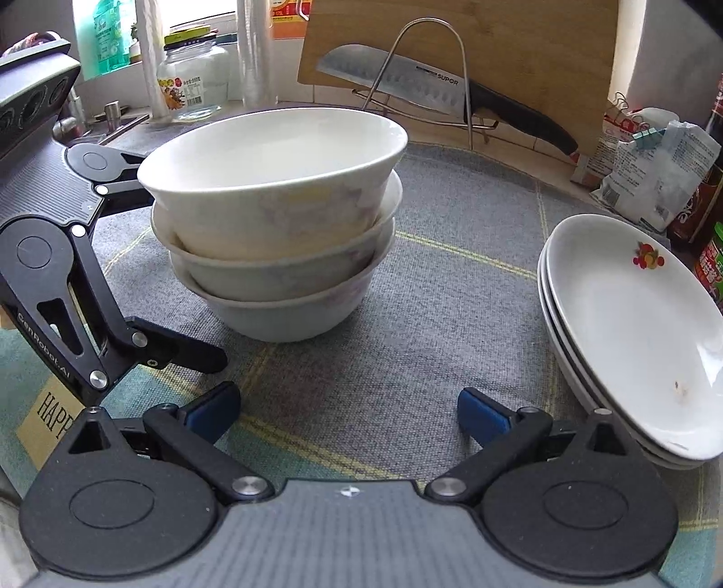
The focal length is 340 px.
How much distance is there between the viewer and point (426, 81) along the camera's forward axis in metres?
0.291

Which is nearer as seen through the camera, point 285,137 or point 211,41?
point 285,137

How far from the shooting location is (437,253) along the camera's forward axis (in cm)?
22.2

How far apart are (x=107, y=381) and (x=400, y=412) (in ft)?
0.410

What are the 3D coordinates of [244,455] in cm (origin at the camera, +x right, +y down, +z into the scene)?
(-4.7, 6.4, 13.3)

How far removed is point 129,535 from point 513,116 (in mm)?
386

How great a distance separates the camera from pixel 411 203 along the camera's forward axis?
0.260 meters

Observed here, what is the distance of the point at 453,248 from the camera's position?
8.89 inches

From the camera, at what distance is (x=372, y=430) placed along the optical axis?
0.475ft

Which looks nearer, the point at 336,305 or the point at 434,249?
the point at 336,305

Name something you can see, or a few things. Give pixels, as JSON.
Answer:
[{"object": "glass jar", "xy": [194, 76]}]

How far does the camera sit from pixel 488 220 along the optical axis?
0.251 meters

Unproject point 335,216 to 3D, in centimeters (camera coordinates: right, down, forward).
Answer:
(-0.5, -3.1, 10.7)

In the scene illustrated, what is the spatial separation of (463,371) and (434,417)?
0.102 ft

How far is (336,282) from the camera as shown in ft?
0.436

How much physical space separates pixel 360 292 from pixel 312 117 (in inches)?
3.94

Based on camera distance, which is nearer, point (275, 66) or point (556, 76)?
point (556, 76)

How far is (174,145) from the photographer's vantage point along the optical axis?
0.134 m
